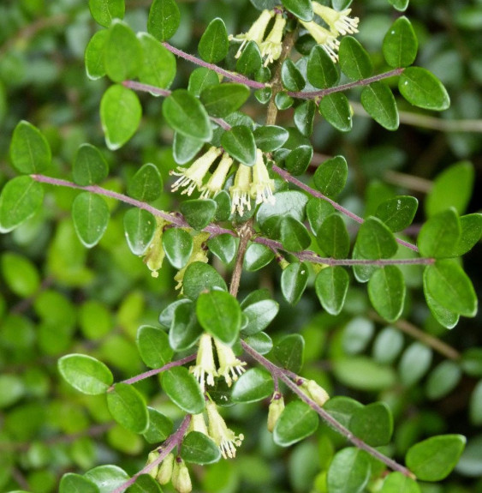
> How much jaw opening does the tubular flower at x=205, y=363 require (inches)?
0.2 inches, roughly.
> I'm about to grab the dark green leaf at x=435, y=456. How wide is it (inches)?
Approximately 0.3 inches.
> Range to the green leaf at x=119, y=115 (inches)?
Somewhere near 7.1 inches.
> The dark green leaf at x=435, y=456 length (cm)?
Roughly 1.2 centimeters at its longest.
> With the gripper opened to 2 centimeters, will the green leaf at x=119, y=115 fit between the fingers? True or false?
True
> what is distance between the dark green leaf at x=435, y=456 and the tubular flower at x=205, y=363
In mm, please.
It's about 47 millimeters.
